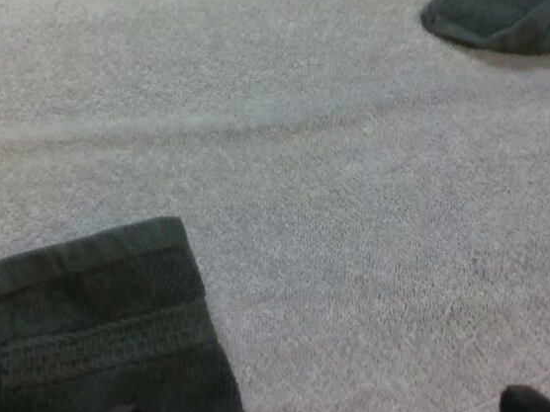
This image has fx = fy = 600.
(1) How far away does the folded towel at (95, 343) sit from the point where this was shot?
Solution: I'd estimate 29.2 centimetres.
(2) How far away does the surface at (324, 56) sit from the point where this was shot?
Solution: I'd estimate 38.6 centimetres.
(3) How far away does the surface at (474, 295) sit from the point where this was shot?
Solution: I'd estimate 33.8 centimetres.
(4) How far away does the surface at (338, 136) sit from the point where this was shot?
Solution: I'd estimate 36.6 centimetres.
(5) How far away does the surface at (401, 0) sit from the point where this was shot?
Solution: I'd estimate 41.6 centimetres.
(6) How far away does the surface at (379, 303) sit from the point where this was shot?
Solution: I'd estimate 32.9 centimetres.
